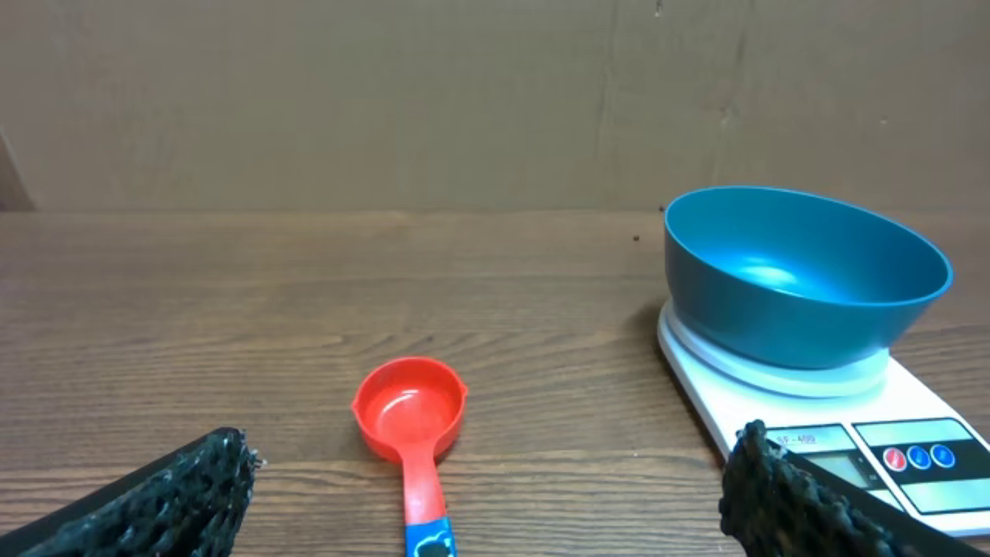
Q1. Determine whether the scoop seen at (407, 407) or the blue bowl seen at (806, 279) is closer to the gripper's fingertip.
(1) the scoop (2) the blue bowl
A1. 1

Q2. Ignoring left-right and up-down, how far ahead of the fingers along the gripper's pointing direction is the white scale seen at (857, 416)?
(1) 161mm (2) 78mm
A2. 1

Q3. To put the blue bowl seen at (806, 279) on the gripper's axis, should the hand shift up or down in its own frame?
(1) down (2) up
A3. 1

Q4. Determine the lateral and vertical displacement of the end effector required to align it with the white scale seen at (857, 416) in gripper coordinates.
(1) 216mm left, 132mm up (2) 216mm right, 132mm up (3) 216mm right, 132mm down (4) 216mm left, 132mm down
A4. 3

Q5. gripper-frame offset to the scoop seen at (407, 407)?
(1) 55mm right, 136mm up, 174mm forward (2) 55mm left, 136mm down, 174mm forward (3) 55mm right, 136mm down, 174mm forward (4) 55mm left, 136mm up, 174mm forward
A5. 2

